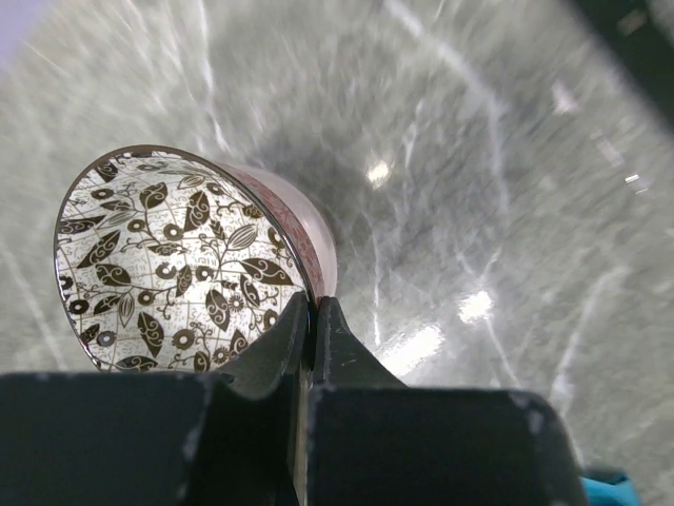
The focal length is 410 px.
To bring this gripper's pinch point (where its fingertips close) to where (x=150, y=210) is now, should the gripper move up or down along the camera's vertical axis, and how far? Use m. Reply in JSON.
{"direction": "up", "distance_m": 0.039}

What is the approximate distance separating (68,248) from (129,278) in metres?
0.028

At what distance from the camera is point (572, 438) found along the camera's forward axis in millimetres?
291

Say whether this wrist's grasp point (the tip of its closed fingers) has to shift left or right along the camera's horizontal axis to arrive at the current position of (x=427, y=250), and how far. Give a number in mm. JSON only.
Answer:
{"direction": "right", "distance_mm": 68}

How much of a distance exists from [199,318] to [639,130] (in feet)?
0.892

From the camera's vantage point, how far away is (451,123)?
0.853 ft

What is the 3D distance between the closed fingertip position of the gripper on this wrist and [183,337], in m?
0.083

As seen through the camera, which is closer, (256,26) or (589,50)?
(589,50)

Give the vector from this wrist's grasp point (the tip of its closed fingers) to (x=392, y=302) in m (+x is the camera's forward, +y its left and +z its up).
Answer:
(0.143, -0.046, -0.015)

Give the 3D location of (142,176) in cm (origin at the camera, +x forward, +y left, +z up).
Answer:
(17.5, 8.2, 3.4)

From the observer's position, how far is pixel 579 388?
28.2 centimetres

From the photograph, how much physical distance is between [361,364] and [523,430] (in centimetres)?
5.6

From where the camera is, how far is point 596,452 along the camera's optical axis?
290 mm

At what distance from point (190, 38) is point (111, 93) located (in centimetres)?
7.2

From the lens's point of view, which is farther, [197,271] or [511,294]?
[511,294]

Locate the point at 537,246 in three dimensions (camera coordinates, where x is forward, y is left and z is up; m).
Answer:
(0.267, -0.132, 0.006)

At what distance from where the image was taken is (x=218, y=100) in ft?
0.925

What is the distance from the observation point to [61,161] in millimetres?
313

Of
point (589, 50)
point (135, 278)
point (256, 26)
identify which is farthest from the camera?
point (256, 26)

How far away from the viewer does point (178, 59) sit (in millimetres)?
280

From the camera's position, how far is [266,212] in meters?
0.137

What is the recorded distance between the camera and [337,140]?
0.274 m

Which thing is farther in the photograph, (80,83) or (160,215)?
(80,83)

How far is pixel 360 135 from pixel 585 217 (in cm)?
15.2

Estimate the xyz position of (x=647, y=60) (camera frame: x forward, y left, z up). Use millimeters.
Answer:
(235, -179, 112)

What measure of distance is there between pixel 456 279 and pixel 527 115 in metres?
0.112

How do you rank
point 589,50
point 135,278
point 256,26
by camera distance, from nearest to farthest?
point 135,278, point 589,50, point 256,26
